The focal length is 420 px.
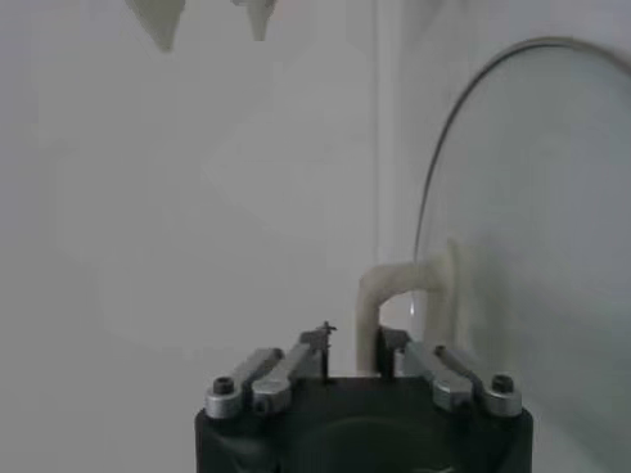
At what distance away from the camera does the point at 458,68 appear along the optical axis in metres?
0.27

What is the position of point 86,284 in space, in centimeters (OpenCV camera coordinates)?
(-28.0, 5.9, 52.4)

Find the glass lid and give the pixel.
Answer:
(584, 257)

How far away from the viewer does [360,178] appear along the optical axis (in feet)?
1.85

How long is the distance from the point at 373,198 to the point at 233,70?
0.812 ft

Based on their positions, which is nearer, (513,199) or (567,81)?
(567,81)

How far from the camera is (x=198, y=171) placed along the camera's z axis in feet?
1.79

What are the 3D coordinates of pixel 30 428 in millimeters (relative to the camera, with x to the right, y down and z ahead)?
(-342, 230, 511)

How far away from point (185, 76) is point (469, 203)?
43.3 centimetres

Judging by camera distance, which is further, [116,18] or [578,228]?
[116,18]

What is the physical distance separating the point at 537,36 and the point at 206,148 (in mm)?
440

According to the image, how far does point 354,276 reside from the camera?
0.57 metres

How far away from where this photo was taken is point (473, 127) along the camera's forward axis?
248 mm

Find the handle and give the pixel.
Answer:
(393, 285)

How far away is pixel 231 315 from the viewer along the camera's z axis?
1.806 feet

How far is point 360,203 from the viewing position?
22.24 inches

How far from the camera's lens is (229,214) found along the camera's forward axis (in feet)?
1.81

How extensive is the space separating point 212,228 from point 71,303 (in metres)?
0.19

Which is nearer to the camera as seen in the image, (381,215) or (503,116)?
(503,116)
